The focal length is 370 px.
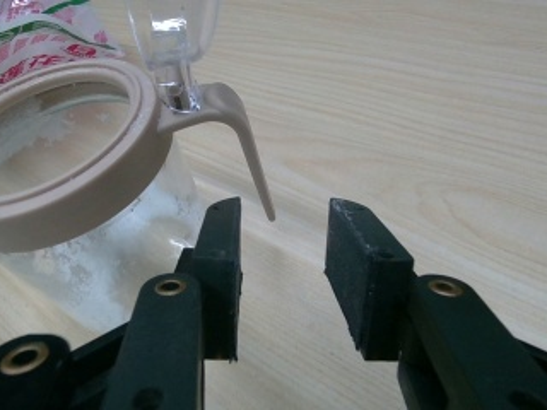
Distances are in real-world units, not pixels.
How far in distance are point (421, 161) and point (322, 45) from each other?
14.8cm

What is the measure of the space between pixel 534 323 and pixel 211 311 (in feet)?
0.462

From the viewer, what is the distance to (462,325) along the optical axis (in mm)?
62

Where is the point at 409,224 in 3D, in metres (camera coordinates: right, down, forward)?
(0.067, 0.010, 0.187)

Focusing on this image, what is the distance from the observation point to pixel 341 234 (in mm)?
93

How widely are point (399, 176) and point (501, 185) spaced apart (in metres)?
0.050

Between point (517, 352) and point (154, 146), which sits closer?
point (517, 352)

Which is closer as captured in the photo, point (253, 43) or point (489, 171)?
point (489, 171)

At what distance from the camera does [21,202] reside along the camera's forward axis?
0.312 ft

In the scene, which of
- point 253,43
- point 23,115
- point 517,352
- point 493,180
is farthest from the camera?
point 253,43

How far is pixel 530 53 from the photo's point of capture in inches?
10.43

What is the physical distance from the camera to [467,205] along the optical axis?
19.0cm

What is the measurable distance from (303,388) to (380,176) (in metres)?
0.118

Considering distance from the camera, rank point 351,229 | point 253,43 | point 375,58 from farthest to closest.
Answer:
1. point 253,43
2. point 375,58
3. point 351,229

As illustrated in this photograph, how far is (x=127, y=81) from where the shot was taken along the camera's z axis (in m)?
0.128

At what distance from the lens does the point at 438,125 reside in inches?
9.04

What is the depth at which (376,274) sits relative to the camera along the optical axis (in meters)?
0.075

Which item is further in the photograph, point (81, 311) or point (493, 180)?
point (493, 180)

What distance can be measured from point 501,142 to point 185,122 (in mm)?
185

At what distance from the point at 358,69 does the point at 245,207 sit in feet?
0.483

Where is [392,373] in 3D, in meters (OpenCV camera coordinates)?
(0.045, 0.065, 0.145)

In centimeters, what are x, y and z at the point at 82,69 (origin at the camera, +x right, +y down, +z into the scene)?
(-7.3, -5.2, 13.7)

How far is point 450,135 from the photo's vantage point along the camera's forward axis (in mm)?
223
